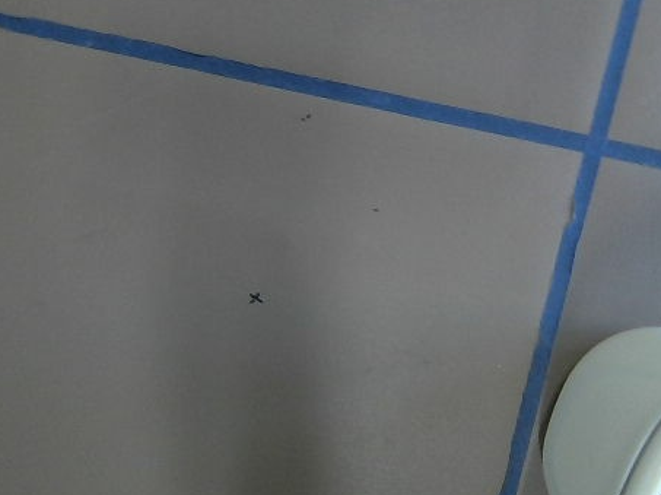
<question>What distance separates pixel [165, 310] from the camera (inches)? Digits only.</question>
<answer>15.5</answer>
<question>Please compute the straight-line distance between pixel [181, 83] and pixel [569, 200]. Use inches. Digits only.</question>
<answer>9.0</answer>
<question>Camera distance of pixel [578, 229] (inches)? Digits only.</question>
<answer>14.9</answer>
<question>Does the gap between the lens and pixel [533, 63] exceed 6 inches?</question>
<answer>yes</answer>
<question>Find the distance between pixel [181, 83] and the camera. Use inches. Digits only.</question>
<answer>15.1</answer>
